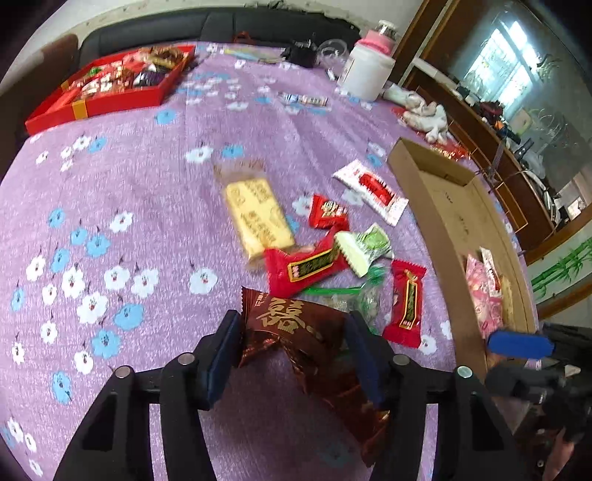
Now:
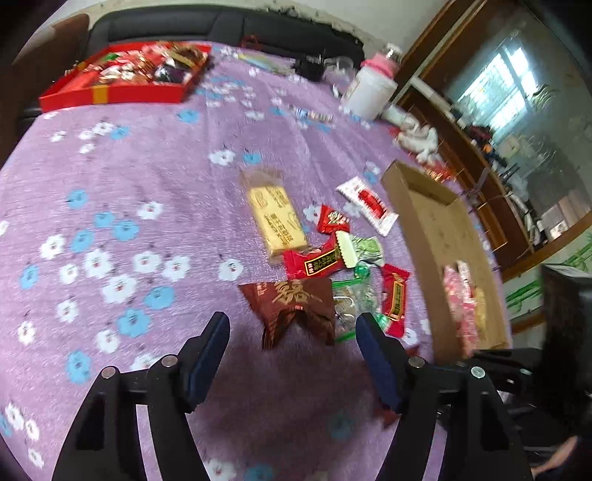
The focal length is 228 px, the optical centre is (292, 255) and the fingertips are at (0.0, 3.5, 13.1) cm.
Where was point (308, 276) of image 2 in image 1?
[292, 282]
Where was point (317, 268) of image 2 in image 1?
[305, 272]
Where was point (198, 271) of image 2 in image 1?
[167, 285]
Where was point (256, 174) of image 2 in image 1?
[234, 168]
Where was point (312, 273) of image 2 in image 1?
[298, 279]
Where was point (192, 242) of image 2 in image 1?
[162, 252]
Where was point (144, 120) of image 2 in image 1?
[121, 128]
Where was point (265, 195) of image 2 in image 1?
[243, 191]
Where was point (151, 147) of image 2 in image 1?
[127, 154]
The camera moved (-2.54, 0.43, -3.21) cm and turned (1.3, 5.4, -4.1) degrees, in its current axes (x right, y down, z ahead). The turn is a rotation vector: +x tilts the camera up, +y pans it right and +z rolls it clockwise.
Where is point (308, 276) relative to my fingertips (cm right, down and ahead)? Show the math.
Same point in image 1: (292, 282)
Lens distortion: small
Without the rotation = (292, 282) rotated by (-1.3, -5.4, 4.1) degrees = (268, 287)
Shift in x = 268 - 308 = -40 px
Pixels from centre = 268 - 292 = -24 px
Depth = (focal length · move right - pixels from centre · move ahead) / shift = (228 · (-2.54) - (-24) · (-3.21)) / (-40) = (-579.12 - 77.04) / (-40) = -656.16 / (-40) = 16.4 cm
Right of the camera = (x - centre x) · depth / focal length = (308 - 292) · 16.4 / 228 = 1.2 cm
Down from the camera = (y - centre y) · depth / focal length = (276 - 255) · 16.4 / 228 = 1.5 cm
From the fingertips = (right, down, depth) - fingertips = (1.2, 1.5, 16.4) - (0.0, 3.5, 13.1) = (1.2, -2.0, 3.3) cm
Between the fingers? no
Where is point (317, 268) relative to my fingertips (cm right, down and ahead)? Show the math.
Same point in image 1: (305, 272)
Lens distortion: small
Without the rotation = (305, 272) rotated by (-1.3, -5.4, 4.1) degrees = (282, 277)
Shift in x = 282 - 317 = -35 px
Pixels from centre = 282 - 292 = -10 px
Depth = (focal length · move right - pixels from centre · move ahead) / shift = (228 · (-2.54) - (-10) · (-3.21)) / (-35) = (-579.12 - 32.1) / (-35) = -611.22 / (-35) = 17.5 cm
Right of the camera = (x - centre x) · depth / focal length = (317 - 292) · 17.5 / 228 = 1.9 cm
Down from the camera = (y - centre y) · depth / focal length = (268 - 255) · 17.5 / 228 = 1.0 cm
From the fingertips = (right, down, depth) - fingertips = (1.9, 1.0, 17.5) - (0.0, 3.5, 13.1) = (1.9, -2.5, 4.4) cm
Between the fingers? no
